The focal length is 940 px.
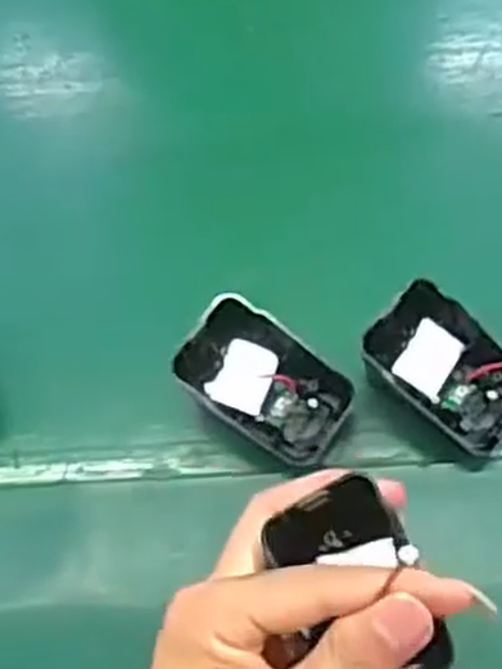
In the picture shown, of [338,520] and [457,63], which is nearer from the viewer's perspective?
[338,520]

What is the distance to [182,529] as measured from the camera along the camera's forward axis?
1.238 ft

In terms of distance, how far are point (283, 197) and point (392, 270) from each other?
11.3 cm

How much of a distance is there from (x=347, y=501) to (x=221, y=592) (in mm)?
55

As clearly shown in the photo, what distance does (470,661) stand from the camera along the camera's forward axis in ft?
1.348

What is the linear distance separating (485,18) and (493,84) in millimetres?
51

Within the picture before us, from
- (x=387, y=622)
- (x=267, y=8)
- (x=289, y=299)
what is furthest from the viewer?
(x=289, y=299)

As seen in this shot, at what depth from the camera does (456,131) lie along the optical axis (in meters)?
0.770

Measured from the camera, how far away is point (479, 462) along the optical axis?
0.374 metres

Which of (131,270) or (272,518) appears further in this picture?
(131,270)

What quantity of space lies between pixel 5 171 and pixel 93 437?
214 millimetres

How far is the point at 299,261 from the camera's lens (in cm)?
79.0

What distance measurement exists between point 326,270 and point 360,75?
160mm

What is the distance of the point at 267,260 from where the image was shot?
78.3cm

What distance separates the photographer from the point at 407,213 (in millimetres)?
790

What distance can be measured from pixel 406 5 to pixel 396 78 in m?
0.057

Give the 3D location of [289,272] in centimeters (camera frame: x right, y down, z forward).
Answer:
(3.3, -5.1, 78.8)

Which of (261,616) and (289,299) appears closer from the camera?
(261,616)

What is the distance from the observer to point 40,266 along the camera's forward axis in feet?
2.443

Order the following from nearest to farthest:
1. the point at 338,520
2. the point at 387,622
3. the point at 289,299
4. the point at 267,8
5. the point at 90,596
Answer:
the point at 387,622 → the point at 338,520 → the point at 90,596 → the point at 267,8 → the point at 289,299

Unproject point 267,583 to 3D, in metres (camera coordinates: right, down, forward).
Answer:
(0.005, 0.074, 0.279)

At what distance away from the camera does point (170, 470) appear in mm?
392

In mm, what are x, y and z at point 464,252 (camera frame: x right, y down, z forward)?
(183, -70, 796)
